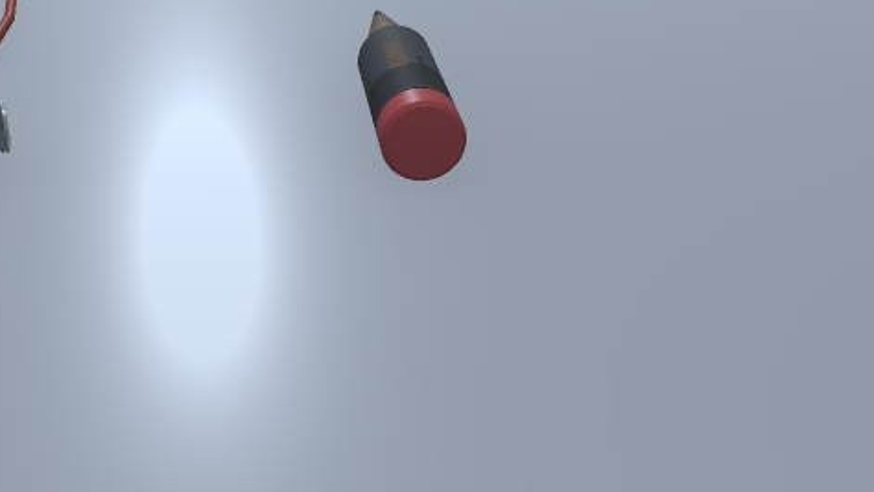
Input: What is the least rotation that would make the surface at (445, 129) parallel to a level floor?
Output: roughly 90°
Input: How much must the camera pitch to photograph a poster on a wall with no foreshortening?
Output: roughly 28°
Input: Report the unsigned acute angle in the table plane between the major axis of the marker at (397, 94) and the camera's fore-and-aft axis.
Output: roughly 10°
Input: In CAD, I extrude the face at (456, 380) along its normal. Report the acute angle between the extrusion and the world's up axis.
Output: roughly 0°
